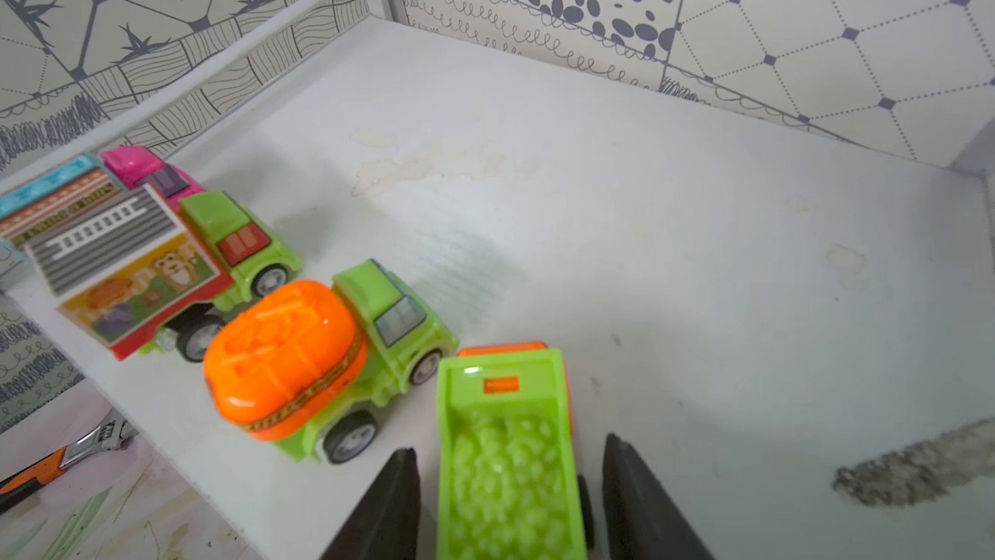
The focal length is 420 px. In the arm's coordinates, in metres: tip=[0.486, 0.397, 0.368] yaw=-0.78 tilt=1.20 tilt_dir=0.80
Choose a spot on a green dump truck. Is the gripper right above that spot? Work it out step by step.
Green dump truck: at (507, 479)
Going straight down, the gripper lands at: (509, 468)
Gap right in the image ≈ 0.000 m
Gap up in the image ≈ -0.006 m
Image right, in the arm's axes = (cos(yaw), sin(yaw)) = (cos(-0.78), sin(-0.78)) = (0.711, -0.703)
Image up, in the arm's axes = (-sin(yaw), cos(yaw)) = (0.703, 0.711)
Move = gap right · image right + gap up · image up = 0.000 · (0.711, -0.703) + (-0.006) · (0.703, 0.711) = (-0.004, -0.004) m
Target = tip + move = (0.486, 0.397) + (-0.004, -0.004) = (0.482, 0.393) m
Length of the move = √((-0.004)² + (-0.004)²) = 0.006 m
Lined up (within 0.02 m)? 0.006 < 0.02, so yes
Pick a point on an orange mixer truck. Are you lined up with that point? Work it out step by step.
Orange mixer truck: at (302, 355)
Going straight down, the gripper lands at: (509, 468)
Gap right in the image ≈ -0.042 m
Gap up in the image ≈ 0.013 m
Image right, in the arm's axes = (cos(yaw), sin(yaw)) = (cos(-0.78), sin(-0.78)) = (0.711, -0.703)
Image up, in the arm's axes = (-sin(yaw), cos(yaw)) = (0.703, 0.711)
Move = gap right · image right + gap up · image up = -0.042 · (0.711, -0.703) + 0.013 · (0.703, 0.711) = (-0.021, 0.039) m
Target = tip + move = (0.486, 0.397) + (-0.021, 0.039) = (0.465, 0.436) m
Length of the move = √((-0.021)² + 0.039²) = 0.044 m
Lined up (within 0.02 m)? 0.044 ≥ 0.02, so no
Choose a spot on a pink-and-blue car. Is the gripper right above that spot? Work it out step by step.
Pink-and-blue car: at (75, 179)
Going straight down, the gripper lands at: (509, 468)
Gap right in the image ≈ -0.130 m
Gap up in the image ≈ 0.067 m
Image right, in the arm's axes = (cos(yaw), sin(yaw)) = (cos(-0.78), sin(-0.78)) = (0.711, -0.703)
Image up, in the arm's axes = (-sin(yaw), cos(yaw)) = (0.703, 0.711)
Move = gap right · image right + gap up · image up = -0.130 · (0.711, -0.703) + 0.067 · (0.703, 0.711) = (-0.045, 0.139) m
Target = tip + move = (0.486, 0.397) + (-0.045, 0.139) = (0.441, 0.536) m
Length of the move = √((-0.045)² + 0.139²) = 0.146 m
Lined up (within 0.02 m)? 0.146 ≥ 0.02, so no
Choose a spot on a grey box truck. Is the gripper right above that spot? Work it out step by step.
Grey box truck: at (126, 263)
Going straight down, the gripper lands at: (509, 468)
Gap right in the image ≈ -0.090 m
Gap up in the image ≈ 0.034 m
Image right, in the arm's axes = (cos(yaw), sin(yaw)) = (cos(-0.78), sin(-0.78)) = (0.711, -0.703)
Image up, in the arm's axes = (-sin(yaw), cos(yaw)) = (0.703, 0.711)
Move = gap right · image right + gap up · image up = -0.090 · (0.711, -0.703) + 0.034 · (0.703, 0.711) = (-0.040, 0.087) m
Target = tip + move = (0.486, 0.397) + (-0.040, 0.087) = (0.446, 0.484) m
Length of the move = √((-0.040)² + 0.087²) = 0.096 m
Lined up (within 0.02 m)? 0.096 ≥ 0.02, so no
